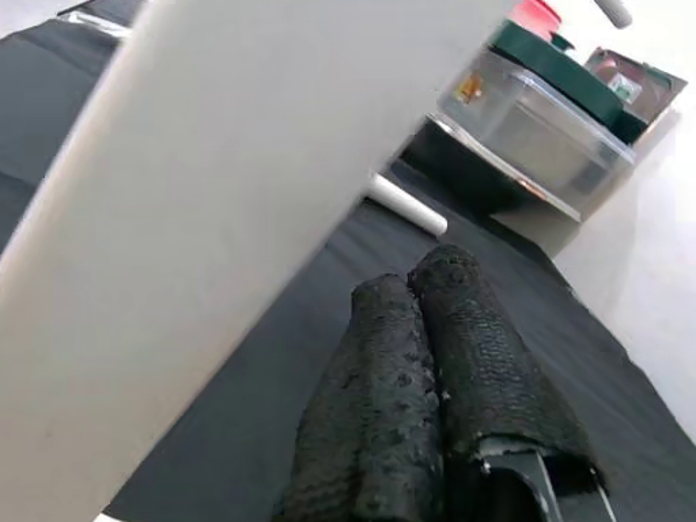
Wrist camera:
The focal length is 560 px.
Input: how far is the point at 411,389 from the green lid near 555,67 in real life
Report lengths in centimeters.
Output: 90.8
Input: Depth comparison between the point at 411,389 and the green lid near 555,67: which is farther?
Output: green lid near 555,67
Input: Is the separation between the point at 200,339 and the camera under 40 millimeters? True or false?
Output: false
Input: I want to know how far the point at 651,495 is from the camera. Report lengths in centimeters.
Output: 48.3
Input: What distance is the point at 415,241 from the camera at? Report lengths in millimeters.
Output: 617
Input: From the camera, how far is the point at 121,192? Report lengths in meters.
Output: 0.079
